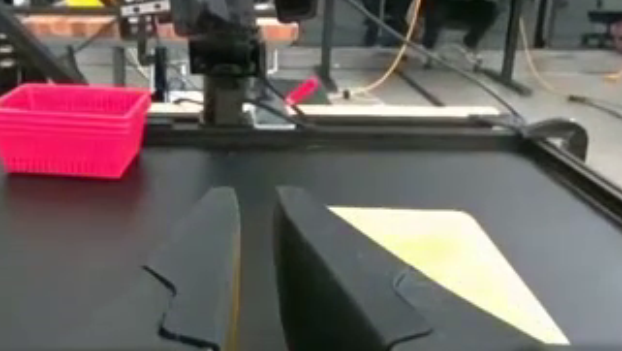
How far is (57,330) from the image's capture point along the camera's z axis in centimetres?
39.6

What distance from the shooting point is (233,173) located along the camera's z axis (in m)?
0.667

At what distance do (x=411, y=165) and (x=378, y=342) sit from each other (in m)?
0.664

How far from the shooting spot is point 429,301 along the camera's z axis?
73 millimetres

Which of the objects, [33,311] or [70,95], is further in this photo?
[70,95]

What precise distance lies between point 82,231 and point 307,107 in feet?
1.268

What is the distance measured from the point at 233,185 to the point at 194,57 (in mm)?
189

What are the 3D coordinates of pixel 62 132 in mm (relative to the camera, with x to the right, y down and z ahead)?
(-252, -43, 616)

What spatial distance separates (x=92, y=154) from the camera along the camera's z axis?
24.77 inches

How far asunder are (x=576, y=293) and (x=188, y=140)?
42.8 cm

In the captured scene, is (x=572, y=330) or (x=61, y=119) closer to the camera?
(x=572, y=330)

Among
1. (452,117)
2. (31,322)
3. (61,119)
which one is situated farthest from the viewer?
(452,117)

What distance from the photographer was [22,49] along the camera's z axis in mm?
690

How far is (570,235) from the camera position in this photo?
591mm

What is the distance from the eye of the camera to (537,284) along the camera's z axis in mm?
508

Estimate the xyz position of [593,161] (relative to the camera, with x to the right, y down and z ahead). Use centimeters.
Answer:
(132.6, -7.7, 327.5)

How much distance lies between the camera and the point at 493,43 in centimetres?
459.3

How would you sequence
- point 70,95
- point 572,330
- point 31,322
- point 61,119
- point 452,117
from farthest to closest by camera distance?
point 452,117 → point 70,95 → point 61,119 → point 572,330 → point 31,322

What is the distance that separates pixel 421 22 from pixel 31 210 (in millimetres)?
3889

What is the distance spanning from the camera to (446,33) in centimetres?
441.0

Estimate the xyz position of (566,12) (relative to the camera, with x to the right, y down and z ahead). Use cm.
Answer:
(180.8, -118.1, 479.4)

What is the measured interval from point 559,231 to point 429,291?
22.07 inches
